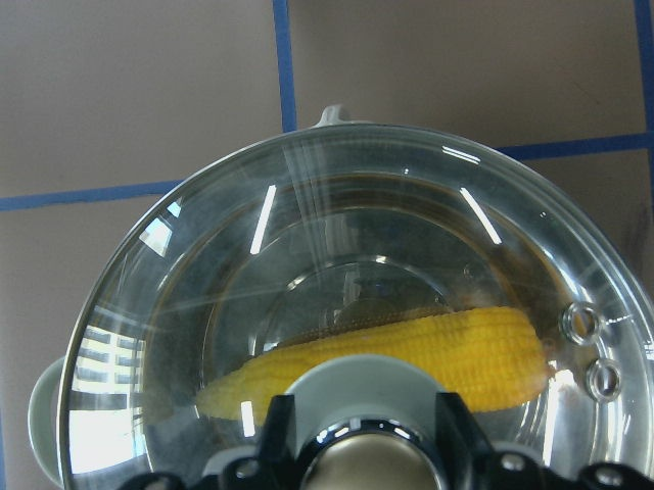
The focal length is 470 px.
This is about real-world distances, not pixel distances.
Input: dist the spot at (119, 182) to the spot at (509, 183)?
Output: As the crow flies, the spot at (119, 182) to the spot at (509, 183) is 27.2 cm.
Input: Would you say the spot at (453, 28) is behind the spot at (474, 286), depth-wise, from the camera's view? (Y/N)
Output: Y
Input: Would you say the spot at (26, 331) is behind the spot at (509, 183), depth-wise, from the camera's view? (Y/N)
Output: Y
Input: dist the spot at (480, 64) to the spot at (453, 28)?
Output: The spot at (453, 28) lies at a distance from the spot at (480, 64) of about 3.2 cm.
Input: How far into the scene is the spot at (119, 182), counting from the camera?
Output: From the lens, the spot at (119, 182) is about 34.4 cm away.
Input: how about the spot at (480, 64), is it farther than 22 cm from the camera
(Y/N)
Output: Y
